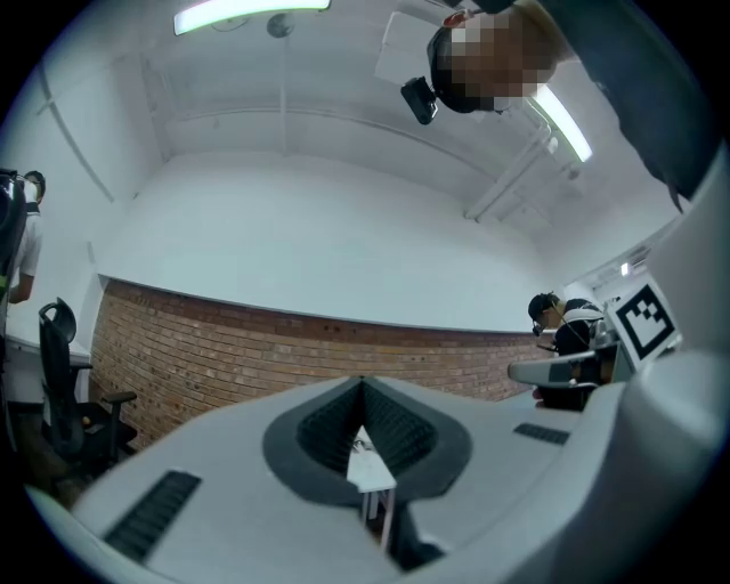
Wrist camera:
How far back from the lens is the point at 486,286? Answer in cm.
~142.0 centimetres
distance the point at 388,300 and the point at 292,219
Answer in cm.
~91.6 centimetres
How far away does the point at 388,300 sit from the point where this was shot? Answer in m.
~1.122 metres
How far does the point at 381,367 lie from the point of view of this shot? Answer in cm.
~109.0 centimetres
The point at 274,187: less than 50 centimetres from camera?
No
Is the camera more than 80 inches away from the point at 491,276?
No
